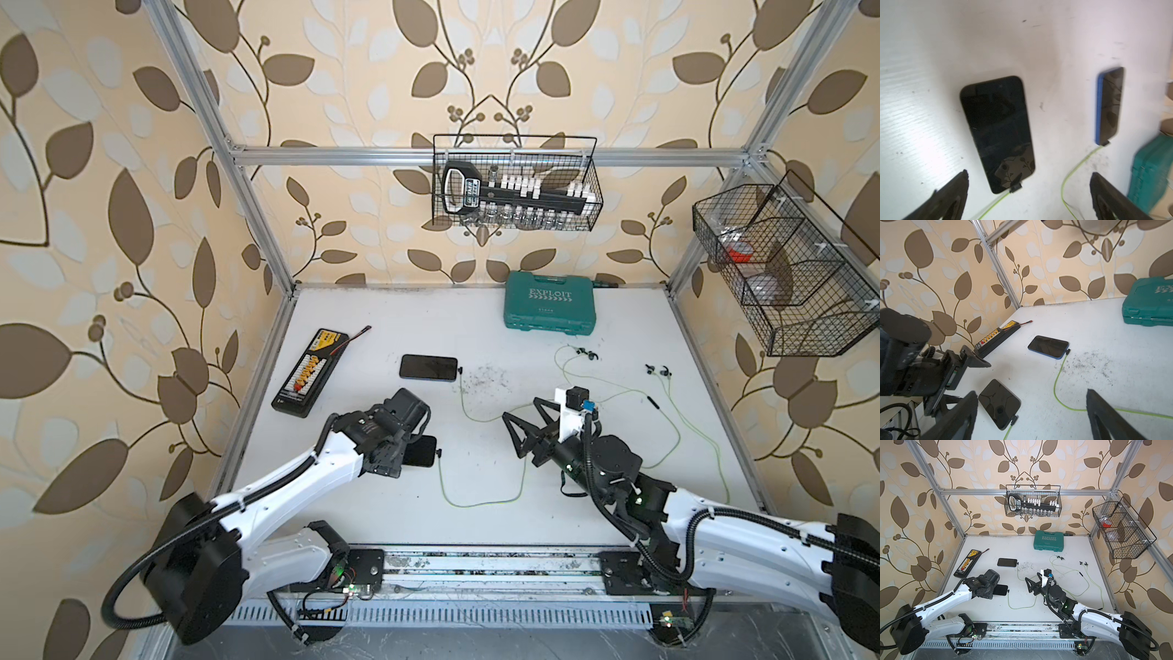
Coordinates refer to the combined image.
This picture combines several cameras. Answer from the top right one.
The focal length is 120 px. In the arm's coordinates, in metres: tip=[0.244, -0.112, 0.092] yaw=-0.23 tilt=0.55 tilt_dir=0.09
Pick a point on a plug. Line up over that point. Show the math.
Plug: at (1015, 187)
Where the gripper would land: (1000, 136)
Gap right in the image ≈ 0.016 m
Gap up in the image ≈ -0.086 m
Image right, in the arm's axes = (cos(yaw), sin(yaw)) = (cos(-0.23), sin(-0.23)) = (0.974, -0.228)
Image up, in the arm's axes = (-sin(yaw), cos(yaw)) = (0.228, 0.974)
Move = gap right · image right + gap up · image up = 0.016 · (0.974, -0.228) + (-0.086) · (0.228, 0.974) = (-0.004, -0.087) m
Goal = tip + move = (0.244, -0.112) + (-0.004, -0.087) = (0.240, -0.199) m
Length of the move = √((-0.004)² + (-0.087)²) = 0.087 m
Already lined up (within 0.02 m)? 0.087 ≥ 0.02, so no
